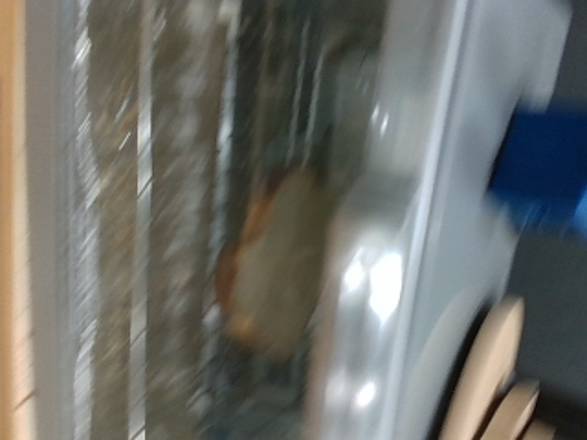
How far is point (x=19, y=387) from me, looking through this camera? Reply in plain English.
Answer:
Point (x=19, y=387) lies at roughly 11.2 inches from the camera.
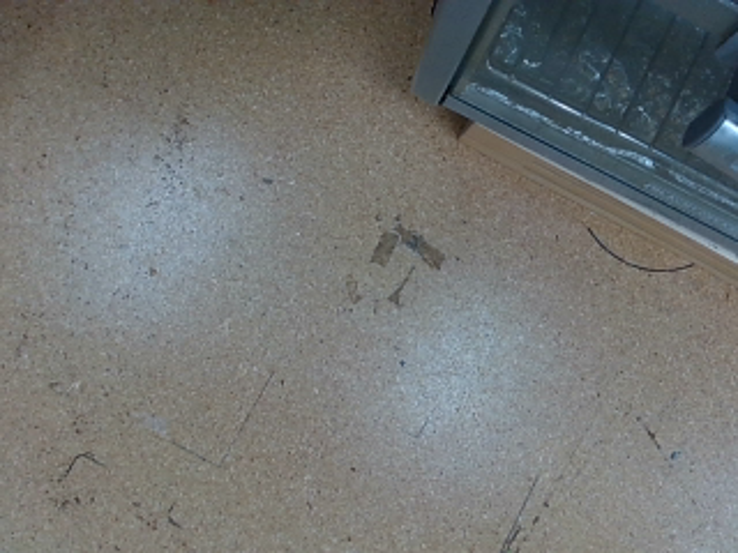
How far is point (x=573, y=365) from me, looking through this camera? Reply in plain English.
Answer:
Point (x=573, y=365) lies at roughly 18.8 inches from the camera.
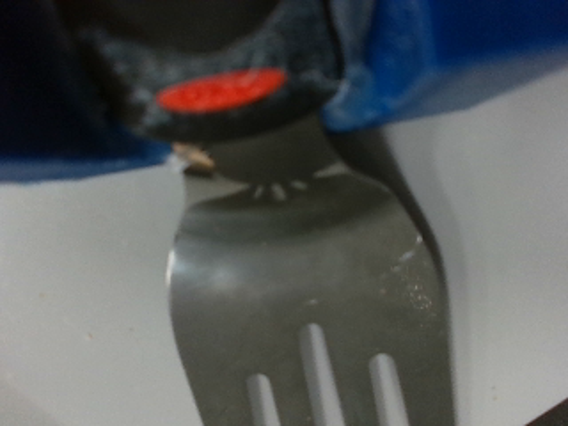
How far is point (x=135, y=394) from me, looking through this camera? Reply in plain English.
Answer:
Point (x=135, y=394) lies at roughly 3.8 inches from the camera.
